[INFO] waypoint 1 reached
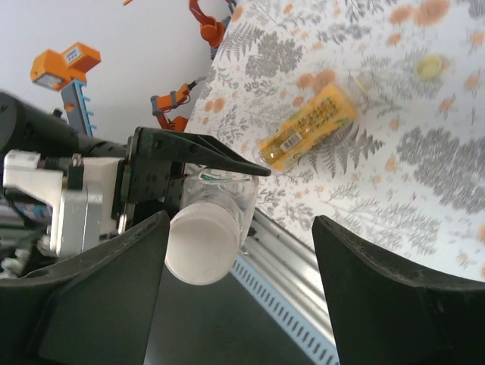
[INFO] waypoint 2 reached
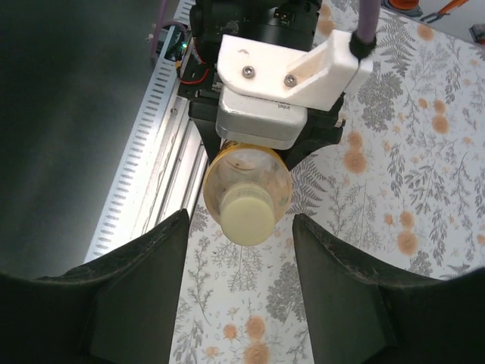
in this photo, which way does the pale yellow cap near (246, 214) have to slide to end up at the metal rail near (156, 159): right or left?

left

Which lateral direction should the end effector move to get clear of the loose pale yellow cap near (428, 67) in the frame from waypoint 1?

left

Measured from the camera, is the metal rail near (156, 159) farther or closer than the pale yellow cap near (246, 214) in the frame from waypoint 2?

farther

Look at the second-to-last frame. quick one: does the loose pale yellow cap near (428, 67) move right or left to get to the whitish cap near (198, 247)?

left

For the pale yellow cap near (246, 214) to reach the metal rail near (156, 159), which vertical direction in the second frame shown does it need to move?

up

